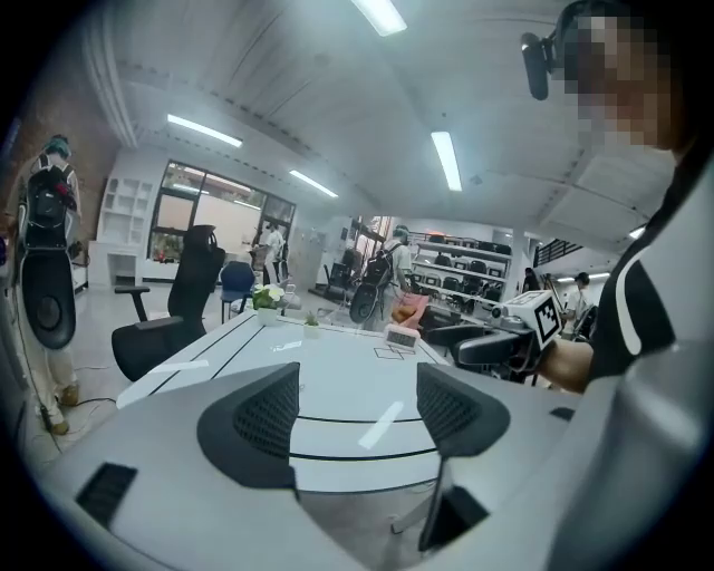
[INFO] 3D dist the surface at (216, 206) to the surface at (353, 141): 3.33 metres.
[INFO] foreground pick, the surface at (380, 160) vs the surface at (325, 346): The surface at (325, 346).
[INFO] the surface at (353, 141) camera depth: 2.09 metres.
